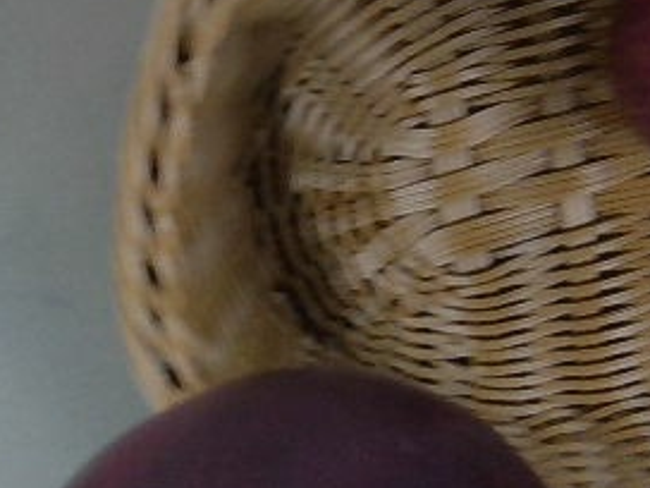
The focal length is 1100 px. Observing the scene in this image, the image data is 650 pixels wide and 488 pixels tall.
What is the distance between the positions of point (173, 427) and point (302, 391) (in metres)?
0.019

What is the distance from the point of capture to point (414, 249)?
33.1 cm

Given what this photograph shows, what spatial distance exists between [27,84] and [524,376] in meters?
0.173

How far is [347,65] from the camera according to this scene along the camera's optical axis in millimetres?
315

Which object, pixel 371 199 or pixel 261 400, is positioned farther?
pixel 371 199

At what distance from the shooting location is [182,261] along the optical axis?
0.877ft

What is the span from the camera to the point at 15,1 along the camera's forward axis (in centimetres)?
30.6

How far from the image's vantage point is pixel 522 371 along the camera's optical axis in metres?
0.346

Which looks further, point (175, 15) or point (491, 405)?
point (491, 405)

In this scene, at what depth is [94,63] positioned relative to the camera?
1.030ft

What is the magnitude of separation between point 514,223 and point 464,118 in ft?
0.116

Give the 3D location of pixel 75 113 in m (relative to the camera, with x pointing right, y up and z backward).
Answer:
(-0.073, 0.038, -0.317)

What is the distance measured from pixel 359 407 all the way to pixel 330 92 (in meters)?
0.177

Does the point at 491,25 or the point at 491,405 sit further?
the point at 491,405

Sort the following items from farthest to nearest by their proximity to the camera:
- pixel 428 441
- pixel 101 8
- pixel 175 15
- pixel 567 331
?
pixel 567 331
pixel 101 8
pixel 175 15
pixel 428 441

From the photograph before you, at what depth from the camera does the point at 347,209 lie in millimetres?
326

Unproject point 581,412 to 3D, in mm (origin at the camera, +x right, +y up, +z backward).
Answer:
(78, -51, -352)

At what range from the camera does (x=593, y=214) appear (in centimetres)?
33.3

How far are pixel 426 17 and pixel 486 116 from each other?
3.3 cm

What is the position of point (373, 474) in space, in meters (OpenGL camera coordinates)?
(0.006, -0.029, -0.141)

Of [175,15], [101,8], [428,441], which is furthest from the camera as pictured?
[101,8]

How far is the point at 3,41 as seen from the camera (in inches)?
12.16

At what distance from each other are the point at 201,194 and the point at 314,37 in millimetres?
63
